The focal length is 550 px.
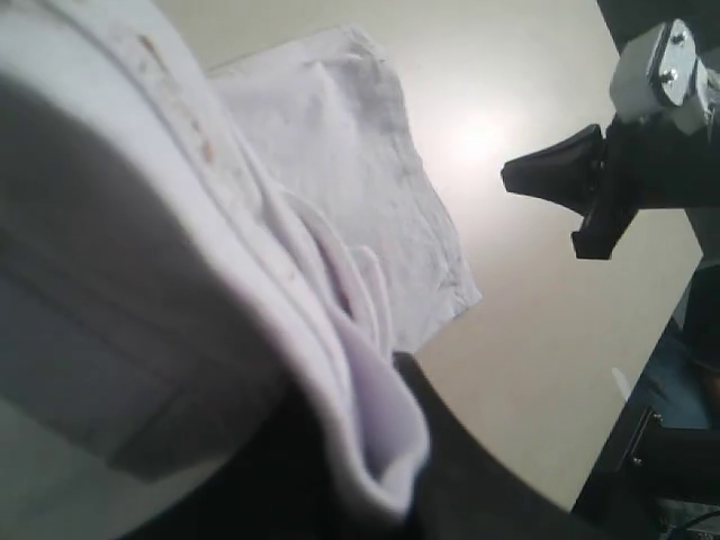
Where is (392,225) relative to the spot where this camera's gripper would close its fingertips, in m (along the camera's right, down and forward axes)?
(0.025, -0.047, 0.317)

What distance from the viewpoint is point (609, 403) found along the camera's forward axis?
0.601 meters

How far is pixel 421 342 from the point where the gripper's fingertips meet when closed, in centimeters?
32.7

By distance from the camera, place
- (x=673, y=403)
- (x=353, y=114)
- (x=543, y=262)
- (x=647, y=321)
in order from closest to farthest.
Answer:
(x=353, y=114) → (x=543, y=262) → (x=647, y=321) → (x=673, y=403)

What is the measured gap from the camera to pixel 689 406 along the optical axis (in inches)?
49.11

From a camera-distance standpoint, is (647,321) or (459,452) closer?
(459,452)

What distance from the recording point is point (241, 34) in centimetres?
39.2

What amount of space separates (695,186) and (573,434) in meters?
0.304

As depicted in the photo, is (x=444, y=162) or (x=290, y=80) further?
(x=444, y=162)

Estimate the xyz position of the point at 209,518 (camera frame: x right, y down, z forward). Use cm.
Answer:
(-1.6, 3.0, 6.2)

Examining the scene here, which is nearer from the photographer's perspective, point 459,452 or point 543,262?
point 459,452

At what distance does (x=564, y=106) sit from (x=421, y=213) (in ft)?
1.082

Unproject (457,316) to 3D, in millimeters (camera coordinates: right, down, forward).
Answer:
(85, 61, 473)

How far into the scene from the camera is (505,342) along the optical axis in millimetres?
508

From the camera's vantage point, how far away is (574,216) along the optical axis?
644 mm

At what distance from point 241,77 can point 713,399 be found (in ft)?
4.586

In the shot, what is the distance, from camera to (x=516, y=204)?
0.572 meters

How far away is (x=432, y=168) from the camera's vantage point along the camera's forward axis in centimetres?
49.7

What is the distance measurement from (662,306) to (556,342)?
0.270m

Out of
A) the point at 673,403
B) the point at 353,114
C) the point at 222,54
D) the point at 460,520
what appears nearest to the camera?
the point at 460,520

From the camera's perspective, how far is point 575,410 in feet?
1.826

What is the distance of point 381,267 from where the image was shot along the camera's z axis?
0.411 metres

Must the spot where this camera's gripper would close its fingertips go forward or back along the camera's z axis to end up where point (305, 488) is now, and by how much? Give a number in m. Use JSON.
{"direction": "back", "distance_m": 0.051}

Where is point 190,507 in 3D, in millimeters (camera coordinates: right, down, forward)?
(-19, 30, 65)

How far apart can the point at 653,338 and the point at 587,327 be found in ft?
0.508

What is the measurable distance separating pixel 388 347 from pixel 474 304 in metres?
0.124

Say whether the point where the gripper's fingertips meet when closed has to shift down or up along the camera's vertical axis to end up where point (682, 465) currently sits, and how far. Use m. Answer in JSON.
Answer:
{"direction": "down", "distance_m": 0.177}
